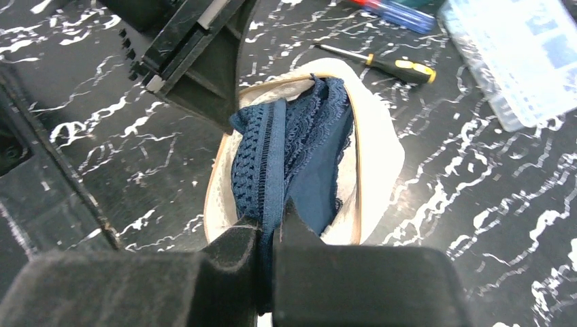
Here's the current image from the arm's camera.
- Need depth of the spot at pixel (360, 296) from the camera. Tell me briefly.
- Around 0.030 m.
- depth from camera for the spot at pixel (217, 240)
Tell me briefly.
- About 0.086 m from the camera.
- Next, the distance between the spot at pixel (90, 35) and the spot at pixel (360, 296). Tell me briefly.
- Around 0.449 m, point to point.
